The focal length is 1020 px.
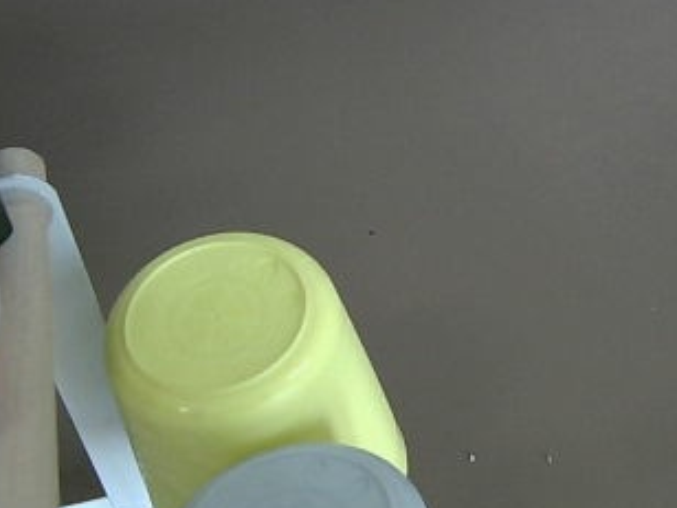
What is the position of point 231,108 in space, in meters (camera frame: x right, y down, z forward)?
(-0.054, -0.074, 0.526)

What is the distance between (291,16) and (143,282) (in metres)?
0.351

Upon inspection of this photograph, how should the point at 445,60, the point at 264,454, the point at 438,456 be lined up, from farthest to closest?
the point at 445,60 > the point at 438,456 > the point at 264,454

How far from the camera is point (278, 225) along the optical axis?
474mm

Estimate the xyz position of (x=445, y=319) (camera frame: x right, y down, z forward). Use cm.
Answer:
(4.6, 2.8, 43.3)

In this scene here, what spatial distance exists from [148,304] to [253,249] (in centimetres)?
2.9

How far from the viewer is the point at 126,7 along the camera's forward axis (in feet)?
1.914

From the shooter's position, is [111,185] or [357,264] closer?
[357,264]

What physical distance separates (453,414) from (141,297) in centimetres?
18.9

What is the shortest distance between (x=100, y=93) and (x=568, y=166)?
24.3cm

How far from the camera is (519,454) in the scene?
0.390m

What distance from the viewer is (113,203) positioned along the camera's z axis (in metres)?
0.488

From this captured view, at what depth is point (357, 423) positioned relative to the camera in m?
0.251

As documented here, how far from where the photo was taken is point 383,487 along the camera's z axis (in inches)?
8.36

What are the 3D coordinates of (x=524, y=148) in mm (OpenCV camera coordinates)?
(91, -52, 495)

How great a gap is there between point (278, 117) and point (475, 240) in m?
0.127

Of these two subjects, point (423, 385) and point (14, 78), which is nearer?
point (423, 385)

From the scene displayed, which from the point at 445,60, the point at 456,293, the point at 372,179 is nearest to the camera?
the point at 456,293

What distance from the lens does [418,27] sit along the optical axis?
55.9 cm

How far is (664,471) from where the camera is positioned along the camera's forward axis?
381mm

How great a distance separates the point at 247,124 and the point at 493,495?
234 mm

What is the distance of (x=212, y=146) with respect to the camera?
0.509m

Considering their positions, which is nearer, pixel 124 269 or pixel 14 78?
pixel 124 269
